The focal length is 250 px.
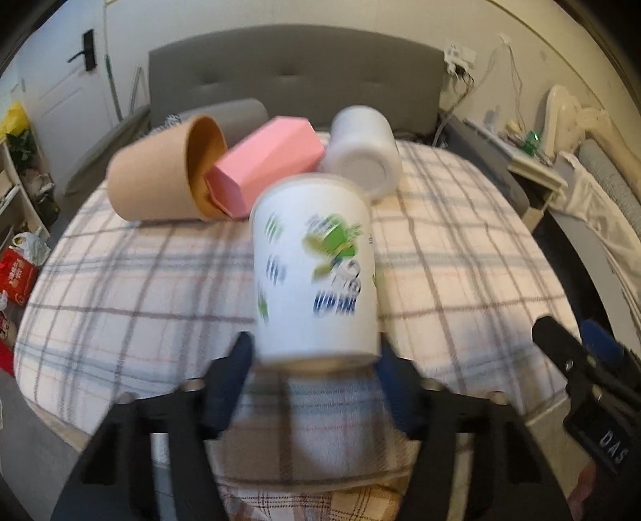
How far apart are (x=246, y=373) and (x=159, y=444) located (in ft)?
0.243

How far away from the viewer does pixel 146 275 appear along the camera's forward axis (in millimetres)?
156

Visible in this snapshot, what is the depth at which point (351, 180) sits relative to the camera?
7.81 inches

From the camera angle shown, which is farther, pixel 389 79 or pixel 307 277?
pixel 389 79

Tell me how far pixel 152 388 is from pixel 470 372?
0.193 meters

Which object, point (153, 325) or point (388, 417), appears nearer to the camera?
point (388, 417)

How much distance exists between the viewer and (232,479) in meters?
0.085

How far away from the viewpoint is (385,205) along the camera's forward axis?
8.71 inches

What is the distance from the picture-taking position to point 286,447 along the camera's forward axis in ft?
0.327

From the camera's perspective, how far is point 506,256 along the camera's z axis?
0.634ft

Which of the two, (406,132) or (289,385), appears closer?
(289,385)

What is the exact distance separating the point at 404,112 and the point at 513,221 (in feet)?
2.418

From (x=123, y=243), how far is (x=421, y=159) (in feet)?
1.245

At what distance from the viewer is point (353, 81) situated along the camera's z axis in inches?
26.18

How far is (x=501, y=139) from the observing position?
0.673m

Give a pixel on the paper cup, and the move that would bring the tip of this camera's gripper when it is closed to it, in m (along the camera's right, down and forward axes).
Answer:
[317, 269], offset (0.002, -0.037, -0.035)

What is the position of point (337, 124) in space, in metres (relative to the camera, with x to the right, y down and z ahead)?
(0.026, -0.150, 0.214)

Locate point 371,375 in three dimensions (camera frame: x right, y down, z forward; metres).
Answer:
(0.033, 0.056, 0.125)
